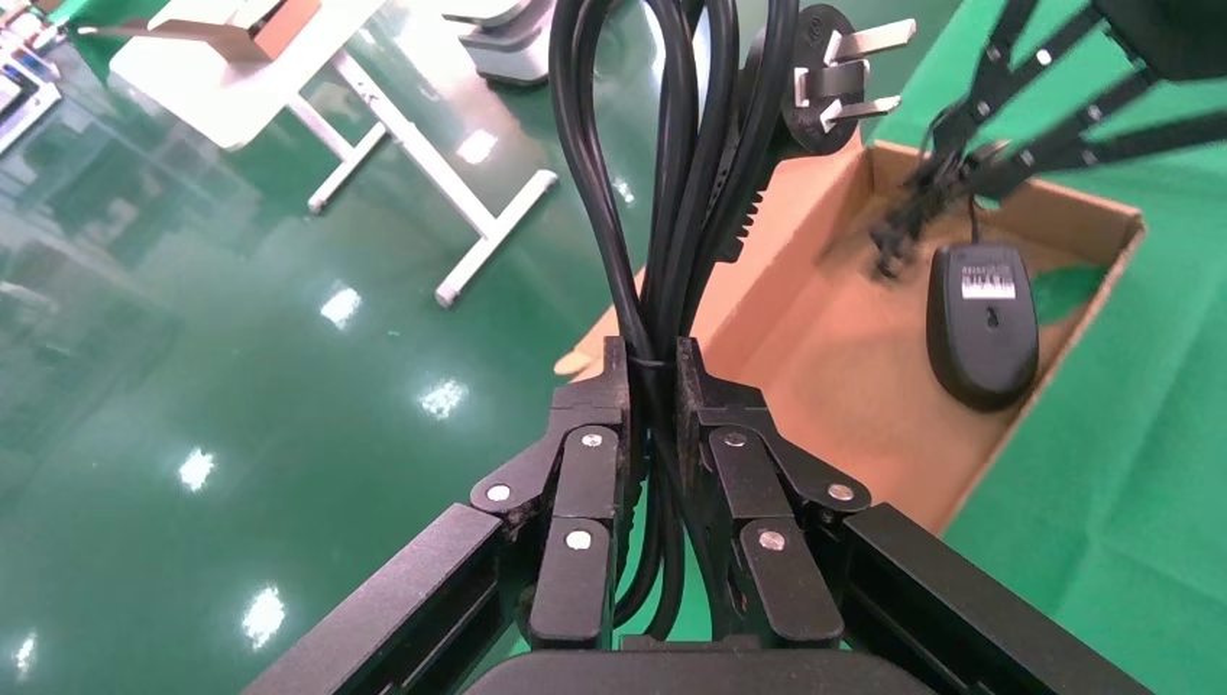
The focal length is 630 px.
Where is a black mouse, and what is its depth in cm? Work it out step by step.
Position in the image: (981, 304)
Edge pixels: (983, 243), (983, 410)
Span in pixels = 410 - 243 = 167 px
Physical span ≈ 10.4 cm
Depth = focal length · physical span / span in pixels = 630 · 10.4 / 167 = 39.2 cm
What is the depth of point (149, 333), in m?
2.385
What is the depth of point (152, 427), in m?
2.065
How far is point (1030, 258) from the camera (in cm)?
42.5
